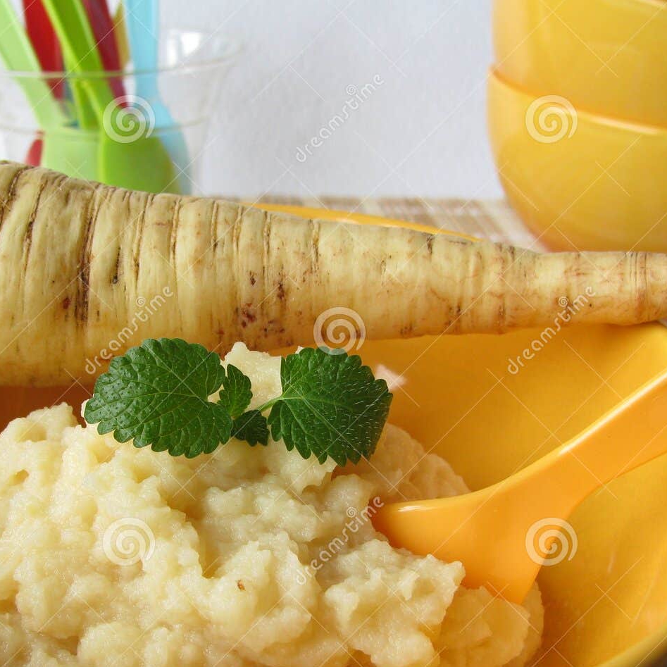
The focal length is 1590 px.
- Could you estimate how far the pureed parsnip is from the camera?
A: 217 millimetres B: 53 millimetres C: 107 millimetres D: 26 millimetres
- A
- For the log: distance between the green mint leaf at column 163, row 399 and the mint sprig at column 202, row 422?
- 7 millimetres.
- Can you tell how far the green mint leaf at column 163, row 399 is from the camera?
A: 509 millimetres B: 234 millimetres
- B
